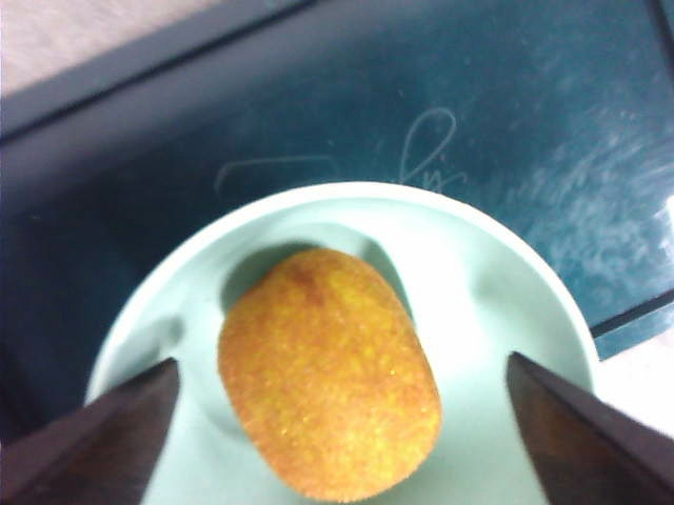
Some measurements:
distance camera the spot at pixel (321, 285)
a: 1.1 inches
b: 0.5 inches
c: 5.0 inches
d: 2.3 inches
c: 5.0 inches
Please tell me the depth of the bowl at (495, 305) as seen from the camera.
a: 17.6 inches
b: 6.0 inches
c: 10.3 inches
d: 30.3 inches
b: 6.0 inches
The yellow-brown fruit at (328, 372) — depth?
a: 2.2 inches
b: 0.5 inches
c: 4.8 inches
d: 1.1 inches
c: 4.8 inches
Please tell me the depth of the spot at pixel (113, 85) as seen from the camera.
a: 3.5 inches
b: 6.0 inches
b: 6.0 inches
